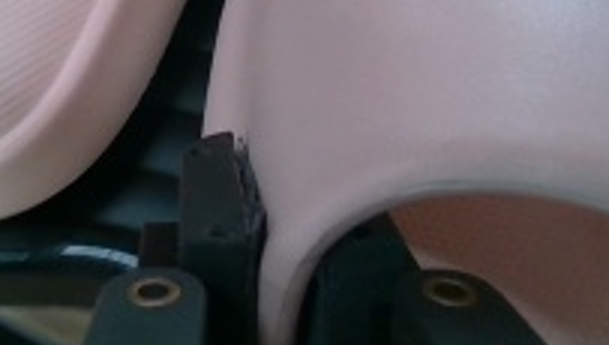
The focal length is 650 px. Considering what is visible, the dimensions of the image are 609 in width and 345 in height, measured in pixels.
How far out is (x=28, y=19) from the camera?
140mm

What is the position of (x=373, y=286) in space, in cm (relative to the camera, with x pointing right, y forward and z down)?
(0.8, 7.8, 1.3)

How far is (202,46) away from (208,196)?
0.339 feet

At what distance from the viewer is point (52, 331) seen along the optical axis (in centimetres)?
24.2

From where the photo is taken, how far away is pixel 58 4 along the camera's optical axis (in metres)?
0.143

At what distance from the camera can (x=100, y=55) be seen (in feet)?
0.466

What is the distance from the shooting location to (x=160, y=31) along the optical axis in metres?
0.158

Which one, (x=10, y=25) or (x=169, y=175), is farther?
(x=169, y=175)

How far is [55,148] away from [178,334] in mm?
88

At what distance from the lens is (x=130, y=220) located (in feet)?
0.506

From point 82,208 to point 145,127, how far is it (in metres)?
0.028

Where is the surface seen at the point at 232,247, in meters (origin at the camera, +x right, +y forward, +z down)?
(-0.009, 0.076, 0.009)

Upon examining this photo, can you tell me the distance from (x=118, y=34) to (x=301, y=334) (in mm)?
91

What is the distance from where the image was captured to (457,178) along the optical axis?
0.077 metres

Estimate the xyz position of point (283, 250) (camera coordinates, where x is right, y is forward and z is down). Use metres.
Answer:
(-0.003, 0.080, 0.009)

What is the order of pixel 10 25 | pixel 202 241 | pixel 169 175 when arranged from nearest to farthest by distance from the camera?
pixel 202 241, pixel 10 25, pixel 169 175

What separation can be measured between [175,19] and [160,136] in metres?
0.031

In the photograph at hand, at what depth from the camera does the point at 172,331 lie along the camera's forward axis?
0.064 m

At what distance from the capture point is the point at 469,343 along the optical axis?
6.5 centimetres

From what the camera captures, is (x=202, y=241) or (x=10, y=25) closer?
(x=202, y=241)

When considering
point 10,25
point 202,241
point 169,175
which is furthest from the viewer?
point 169,175

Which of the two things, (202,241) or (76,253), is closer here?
(202,241)

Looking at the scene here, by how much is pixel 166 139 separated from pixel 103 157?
0.056 feet
